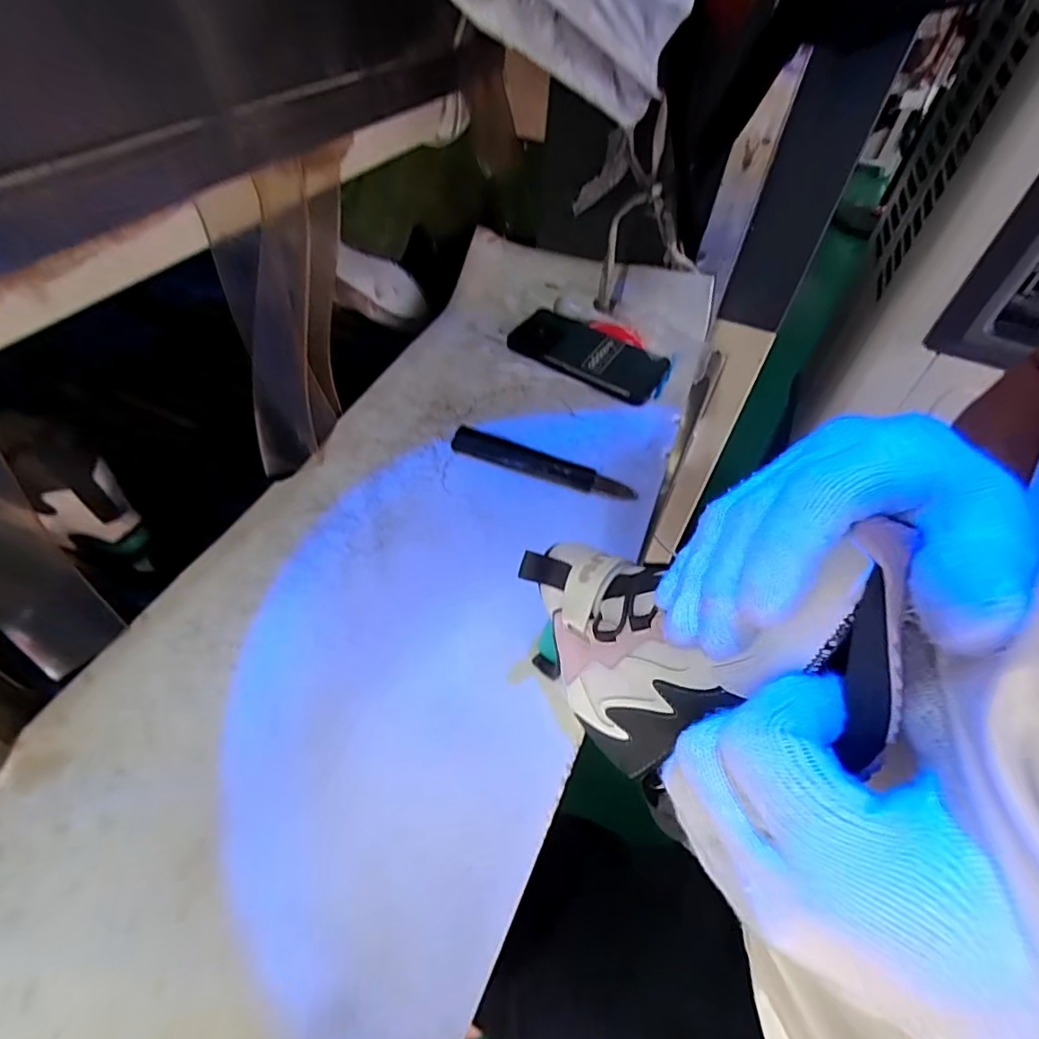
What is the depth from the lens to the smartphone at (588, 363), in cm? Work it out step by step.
Edges: (520, 323), (662, 388)
Actual span across the view ≈ 16.6 cm
Span in the image = √((662 − 520)² + (388 − 323)²) = 156 px
Focal length ≈ 560 px
Distance = focal length × actual span ÷ span in the image = 560 × 16.6 ÷ 156 = 59.6 cm
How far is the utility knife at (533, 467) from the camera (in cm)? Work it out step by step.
Edges: (452, 436), (638, 497)
Actual span across the view ≈ 17.2 cm
Span in the image = √((638 − 452)² + (497 − 436)²) = 196 px
Distance = focal length × actual span ÷ span in the image = 560 × 17.2 ÷ 196 = 49.1 cm
